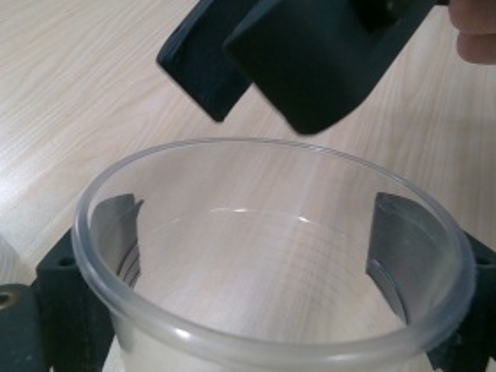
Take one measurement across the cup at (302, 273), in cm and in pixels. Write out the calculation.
True span: about 7.1 cm
Edge pixels: (83, 273), (473, 273)
Span in the image = 473 - 83 = 390 px
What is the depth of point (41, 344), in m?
0.058
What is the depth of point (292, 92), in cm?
6.3
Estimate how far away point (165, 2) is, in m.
0.420
